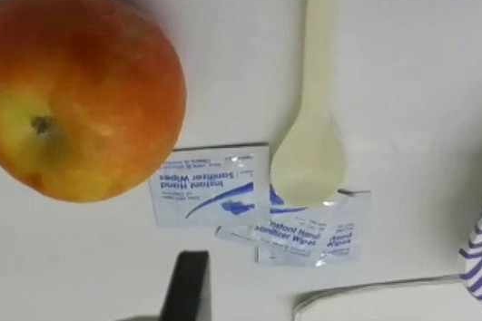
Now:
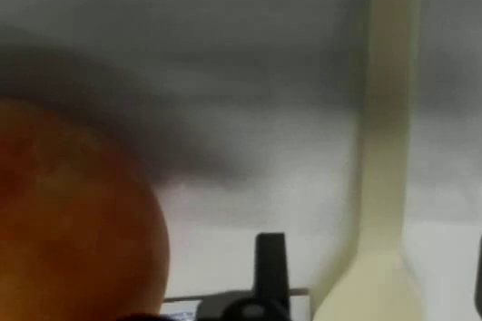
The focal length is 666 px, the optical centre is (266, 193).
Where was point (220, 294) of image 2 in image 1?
[210, 146]
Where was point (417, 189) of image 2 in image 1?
[337, 63]
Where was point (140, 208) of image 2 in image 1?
[173, 57]
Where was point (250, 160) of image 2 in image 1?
[234, 40]
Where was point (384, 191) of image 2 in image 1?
[318, 64]
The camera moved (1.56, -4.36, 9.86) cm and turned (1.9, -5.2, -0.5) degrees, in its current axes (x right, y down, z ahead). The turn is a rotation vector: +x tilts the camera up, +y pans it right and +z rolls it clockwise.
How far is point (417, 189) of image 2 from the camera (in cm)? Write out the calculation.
Same point in image 1: (337, 63)
Lens distortion: small
With the camera's turn undone = (337, 63) rotated by (-1.9, 5.2, 0.5) degrees = (399, 85)
Parallax in y = 85 - 189 = -104 px
Pixels from centre = 85 - 193 = -108 px
Depth = (focal length × move down - pixels from centre × move ahead) / parallax = (666 × (-4.36) - (-108) × 9.86) / (-104) = (-2903.76 - (-1064.88)) / (-104) = -1838.88 / (-104) = 17.7 cm
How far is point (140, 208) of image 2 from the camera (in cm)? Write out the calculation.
Same point in image 1: (173, 57)
Lens distortion: small
With the camera's turn undone = (173, 57) rotated by (-1.9, 5.2, 0.5) degrees = (235, 80)
Parallax in y = 80 - 208 = -128 px
Pixels from centre = 80 - 193 = -113 px
Depth = (focal length × move down - pixels from centre × move ahead) / parallax = (666 × (-4.36) - (-113) × 9.86) / (-128) = (-2903.76 - (-1114.18)) / (-128) = -1789.58 / (-128) = 14.0 cm
